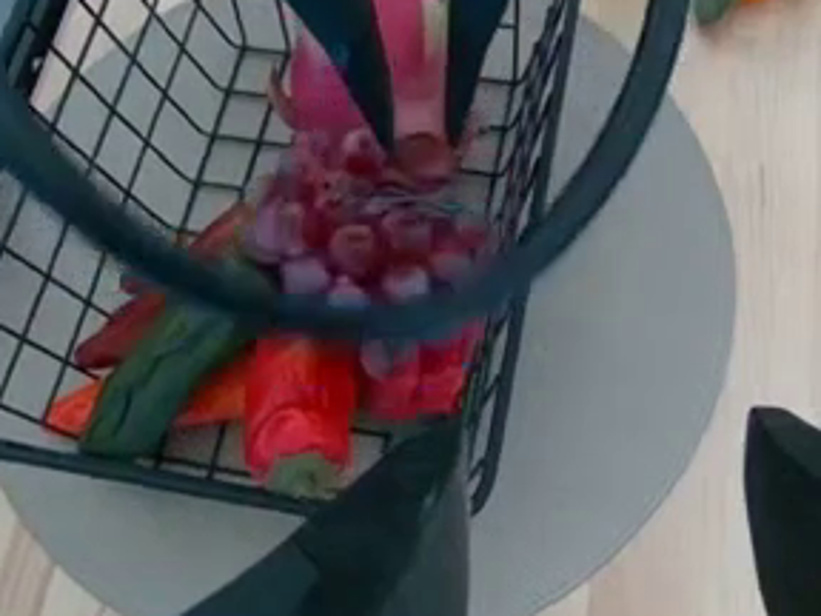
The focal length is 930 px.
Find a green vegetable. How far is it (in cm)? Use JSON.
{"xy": [195, 343], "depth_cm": 37.3}
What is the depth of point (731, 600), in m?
0.397
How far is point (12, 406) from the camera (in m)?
0.433
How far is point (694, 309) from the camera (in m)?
0.449
